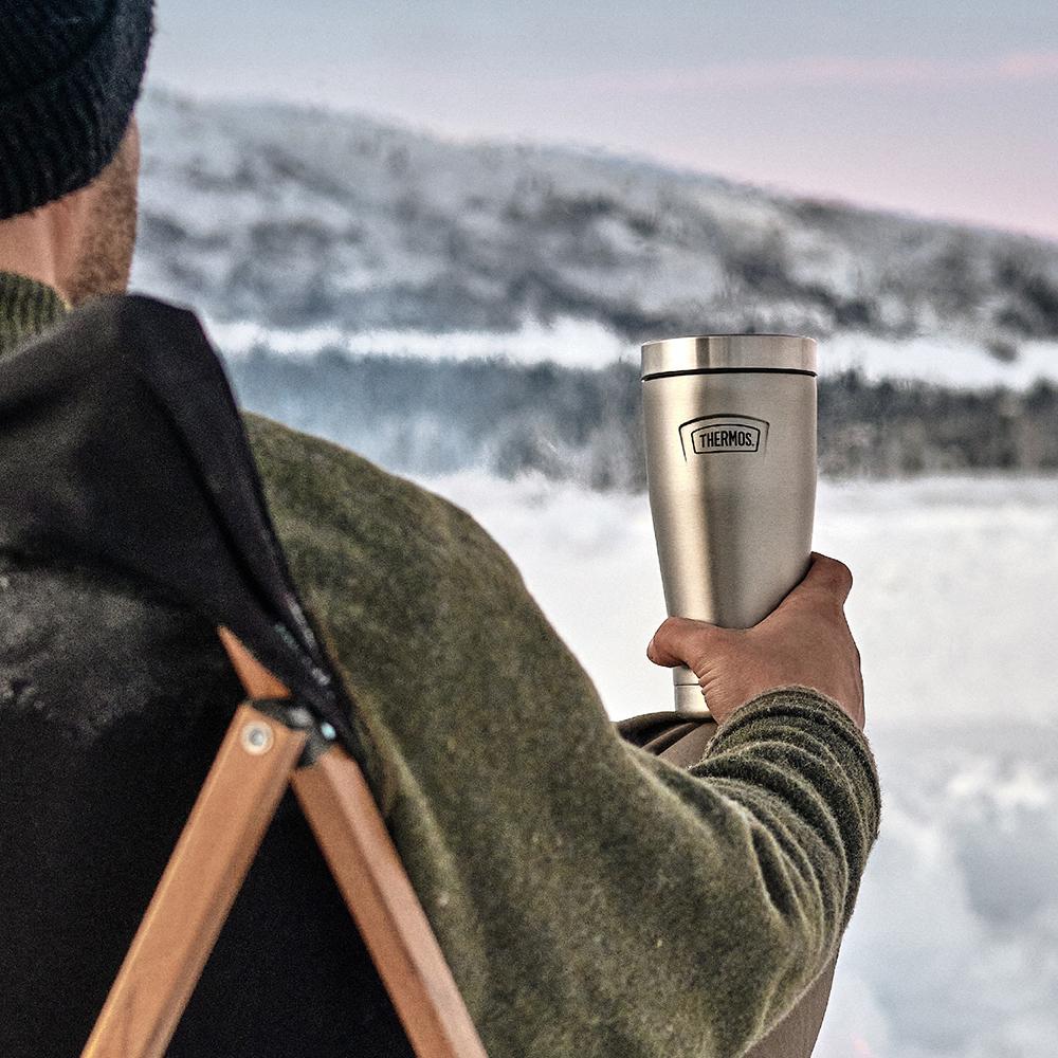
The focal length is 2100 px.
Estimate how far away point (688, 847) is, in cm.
82.1
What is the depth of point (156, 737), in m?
0.766
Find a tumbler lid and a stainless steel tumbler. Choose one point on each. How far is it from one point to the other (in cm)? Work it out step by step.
Tumbler lid: pixel (729, 353), depth ≈ 105.4 cm
Stainless steel tumbler: pixel (728, 474), depth ≈ 107.1 cm
Offset in the image plane ≈ 6.0 cm
Depth offset = 107.1 − 105.4 = 1.7 cm
Distance = √(offset in the image plane² + depth offset²) = √(6.0² + 1.7²) = 6.2 cm
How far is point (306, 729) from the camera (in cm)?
74.3
